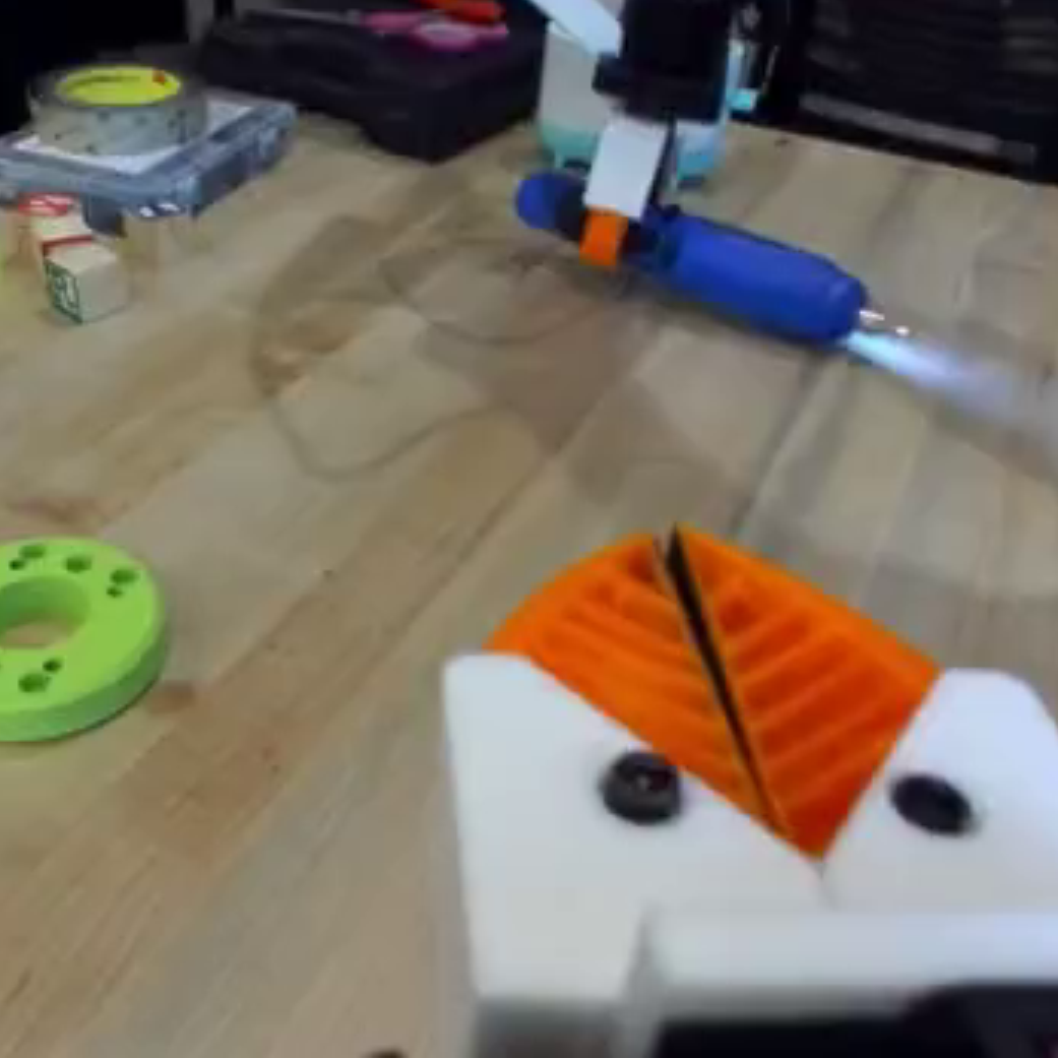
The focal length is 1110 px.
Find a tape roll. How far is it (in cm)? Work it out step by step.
Location: (114, 111)
Opposite edges: (32, 109), (205, 109)
Apparent span = 205 - 32 = 173 px
Real span ≈ 10.9 cm
Depth = focal length · real span / apparent span = 1110 · 10.9 / 173 = 69.9 cm
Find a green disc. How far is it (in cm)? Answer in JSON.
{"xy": [32, 629], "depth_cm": 40.3}
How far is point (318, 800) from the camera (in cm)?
35.4
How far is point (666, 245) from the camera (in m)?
0.624
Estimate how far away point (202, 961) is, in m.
0.309
